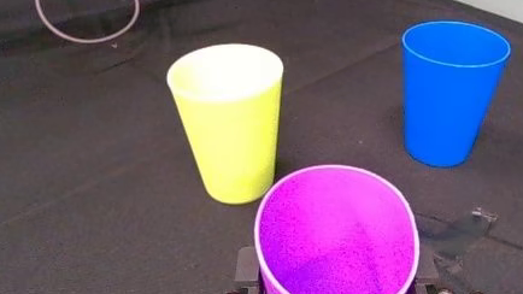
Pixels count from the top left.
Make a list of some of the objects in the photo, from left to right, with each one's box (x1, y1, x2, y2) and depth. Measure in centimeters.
yellow cup: [168, 43, 283, 204]; 26.3 cm
blue cup: [401, 20, 511, 167]; 26.5 cm

